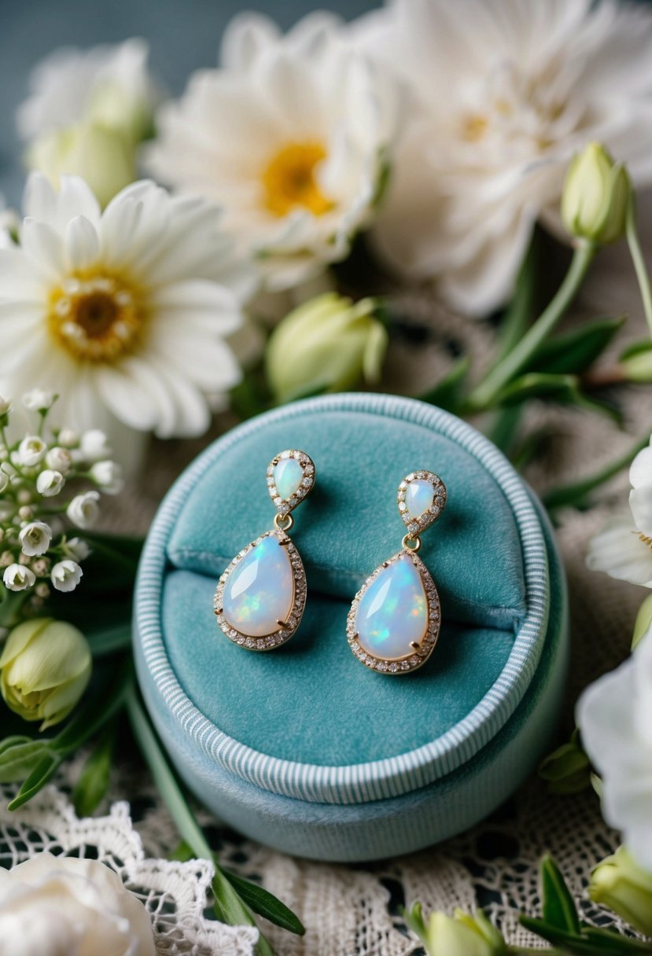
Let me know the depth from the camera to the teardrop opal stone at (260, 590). Approx. 0.188 meters
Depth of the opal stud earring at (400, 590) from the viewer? Approx. 0.186 meters
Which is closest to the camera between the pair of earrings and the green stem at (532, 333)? The pair of earrings
